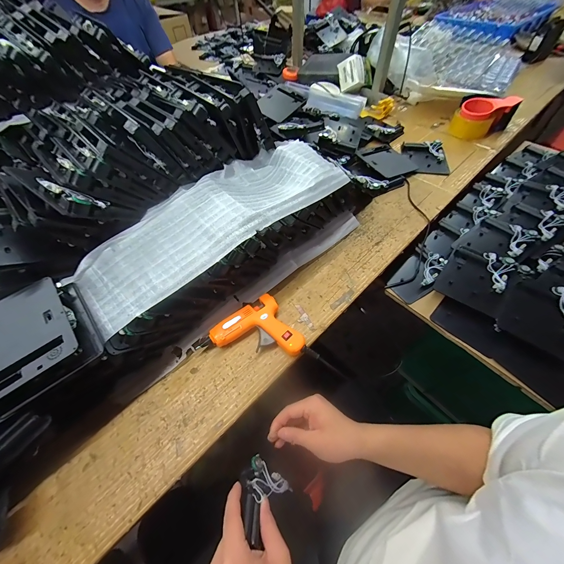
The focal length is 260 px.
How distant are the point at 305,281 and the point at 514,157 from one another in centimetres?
81.9

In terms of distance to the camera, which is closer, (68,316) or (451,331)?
(68,316)

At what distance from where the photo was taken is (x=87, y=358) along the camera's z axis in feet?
0.99

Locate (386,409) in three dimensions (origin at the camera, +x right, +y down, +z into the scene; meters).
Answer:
(0.412, 0.504, 1.018)

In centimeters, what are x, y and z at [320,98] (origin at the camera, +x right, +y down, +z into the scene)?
(12.6, -59.5, 83.7)

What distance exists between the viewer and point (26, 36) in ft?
1.52

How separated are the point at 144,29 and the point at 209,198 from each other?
4.773ft

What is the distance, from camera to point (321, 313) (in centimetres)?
44.4

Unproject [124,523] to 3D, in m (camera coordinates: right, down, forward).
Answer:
(-0.183, 0.280, 0.299)

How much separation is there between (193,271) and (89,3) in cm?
150.0

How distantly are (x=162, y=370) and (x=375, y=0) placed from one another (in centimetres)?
279.0

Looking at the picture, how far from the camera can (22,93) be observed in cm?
47.9

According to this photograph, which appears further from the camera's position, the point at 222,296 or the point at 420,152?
the point at 420,152

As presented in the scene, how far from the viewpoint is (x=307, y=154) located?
0.46 m

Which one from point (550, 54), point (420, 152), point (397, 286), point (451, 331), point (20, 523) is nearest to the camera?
point (20, 523)

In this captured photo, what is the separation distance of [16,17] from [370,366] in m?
1.40

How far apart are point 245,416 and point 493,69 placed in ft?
5.24

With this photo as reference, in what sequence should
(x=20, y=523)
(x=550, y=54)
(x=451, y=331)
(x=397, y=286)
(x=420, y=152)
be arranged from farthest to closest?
(x=550, y=54), (x=420, y=152), (x=397, y=286), (x=451, y=331), (x=20, y=523)

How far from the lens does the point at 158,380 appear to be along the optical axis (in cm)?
39.0

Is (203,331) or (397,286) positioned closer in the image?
(203,331)

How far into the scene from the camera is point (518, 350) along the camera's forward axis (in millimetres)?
433

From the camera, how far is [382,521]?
0.36 m

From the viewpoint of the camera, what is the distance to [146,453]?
0.34 metres
